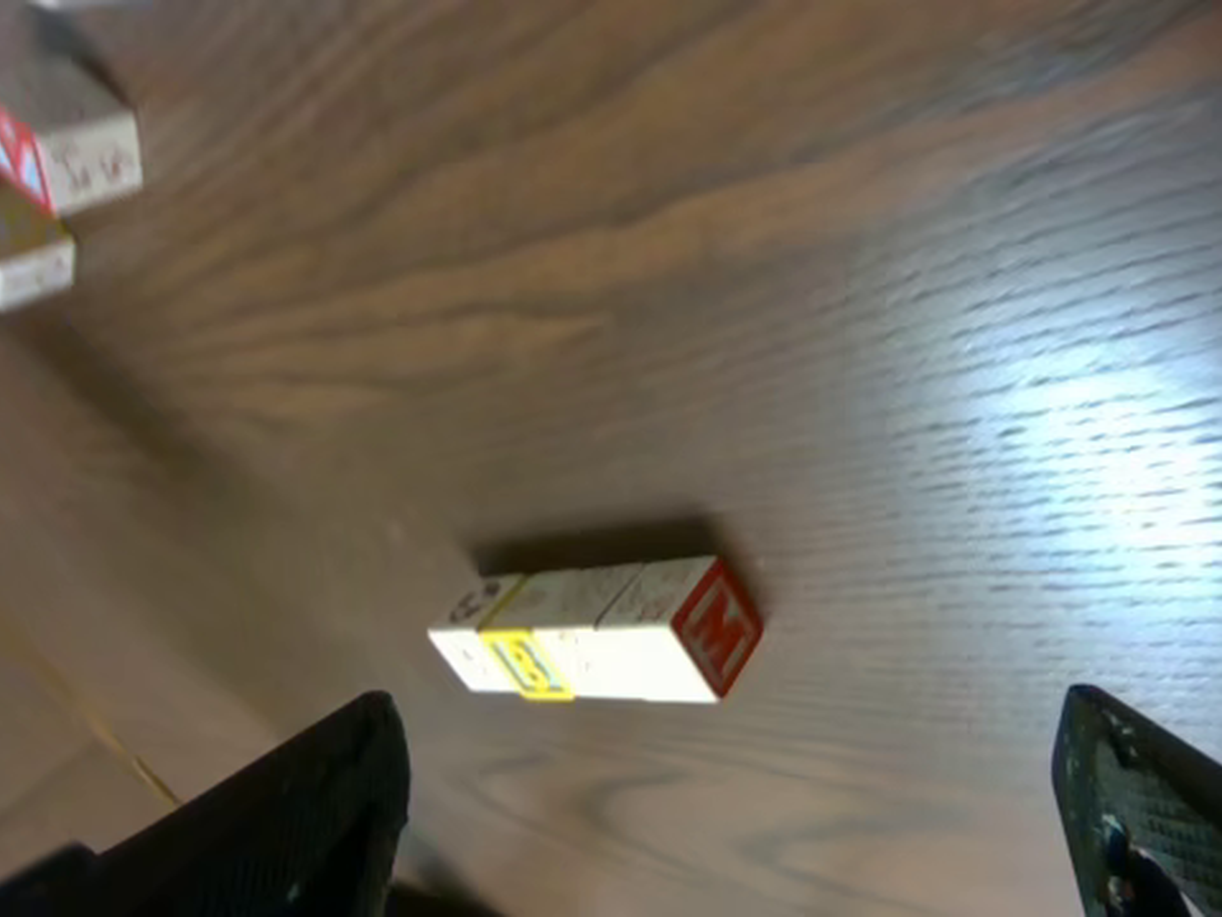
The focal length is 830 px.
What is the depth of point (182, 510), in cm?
42.6
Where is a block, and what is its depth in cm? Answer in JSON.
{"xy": [57, 136], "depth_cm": 24.4}
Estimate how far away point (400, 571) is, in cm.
34.2
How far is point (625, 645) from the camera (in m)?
0.233
